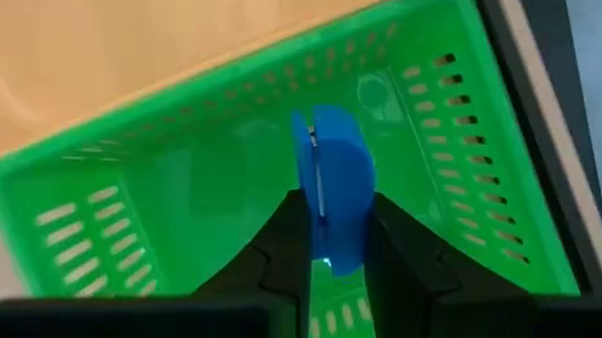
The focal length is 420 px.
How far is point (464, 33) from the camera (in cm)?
11.5
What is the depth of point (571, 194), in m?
0.16
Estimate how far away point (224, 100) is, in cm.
13.9
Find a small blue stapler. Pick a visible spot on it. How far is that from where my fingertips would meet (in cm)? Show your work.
Where the fingertips would meet: pixel (339, 211), depth ≈ 10.9 cm
Small blue stapler: pixel (326, 188), depth ≈ 9.0 cm
Forward = object depth − fingertip depth = 9.0 − 10.9 = -1.9 cm
Right of the fingertips ≈ -0.4 cm
Down from the fingertips ≈ -0.8 cm
Distance = √(forward² + right² + down²) = √((-1.9)² + (-0.4)² + (-0.8)²) = 2.1 cm
